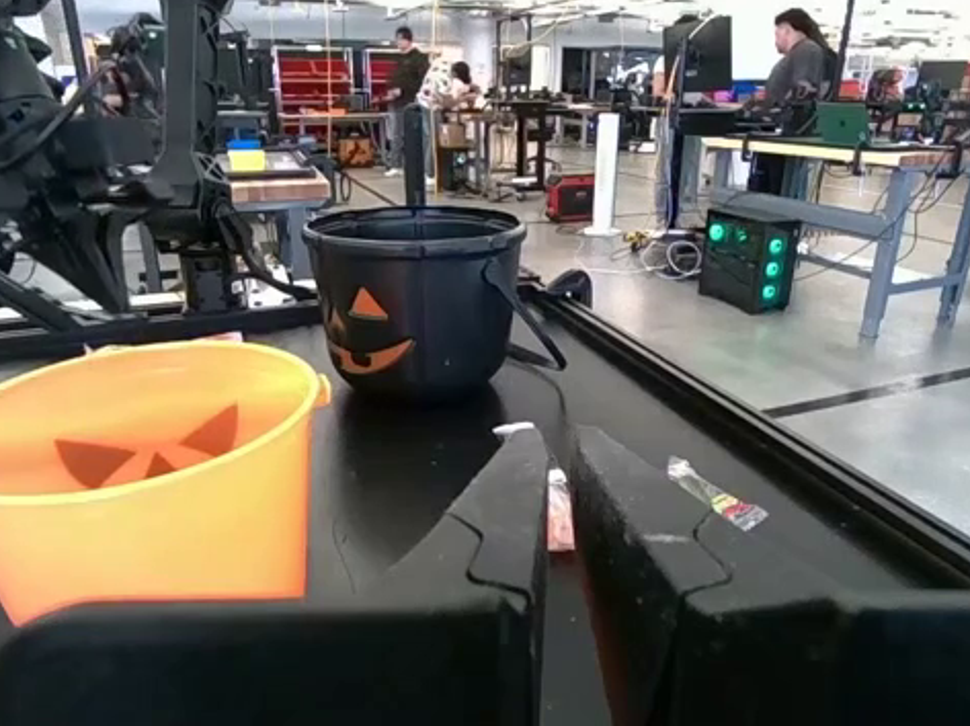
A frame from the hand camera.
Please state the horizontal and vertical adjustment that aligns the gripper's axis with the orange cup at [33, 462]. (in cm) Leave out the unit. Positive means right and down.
(-22, 10)
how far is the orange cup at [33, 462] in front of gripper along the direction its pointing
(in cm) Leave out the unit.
17
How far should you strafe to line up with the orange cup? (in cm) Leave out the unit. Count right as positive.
-22
